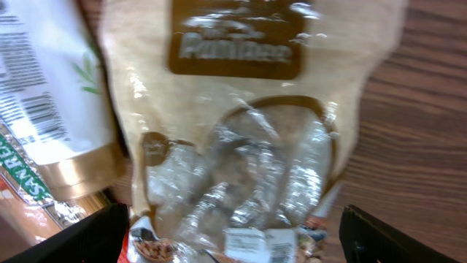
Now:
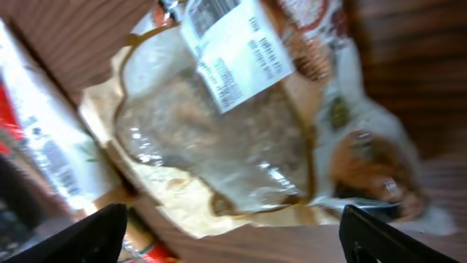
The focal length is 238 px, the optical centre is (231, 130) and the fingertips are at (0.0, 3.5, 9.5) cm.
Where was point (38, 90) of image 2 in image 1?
out of view
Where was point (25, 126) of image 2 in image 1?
out of view
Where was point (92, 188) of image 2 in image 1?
[81, 134]
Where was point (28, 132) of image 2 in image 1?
out of view
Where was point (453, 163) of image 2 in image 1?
out of view
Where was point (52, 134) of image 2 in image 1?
[28, 24]
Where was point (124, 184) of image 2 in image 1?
[119, 142]
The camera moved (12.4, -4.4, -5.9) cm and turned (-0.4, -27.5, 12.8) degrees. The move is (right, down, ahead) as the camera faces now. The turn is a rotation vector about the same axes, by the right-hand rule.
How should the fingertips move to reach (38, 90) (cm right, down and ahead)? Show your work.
Same point in image 1: out of view, so can't triangulate
Estimated depth ≈ 22.9 cm
Right of the camera ≈ -18.9 cm
Down from the camera ≈ -3.8 cm
From the fingertips = (right, down, depth) - fingertips = (-18.9, -3.8, 22.9) - (0.0, 3.5, 9.5) = (-18.9, -7.3, 13.4) cm
Would the fingertips close on that exact spot? no
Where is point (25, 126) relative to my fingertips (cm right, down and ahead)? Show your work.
Same point in image 1: out of view, so can't triangulate
Estimated depth ≈ 24.6 cm
Right of the camera ≈ -21.6 cm
Down from the camera ≈ -0.4 cm
From the fingertips = (right, down, depth) - fingertips = (-21.6, -0.4, 24.6) - (0.0, 3.5, 9.5) = (-21.6, -3.9, 15.1) cm
Would the fingertips close on that exact spot? no
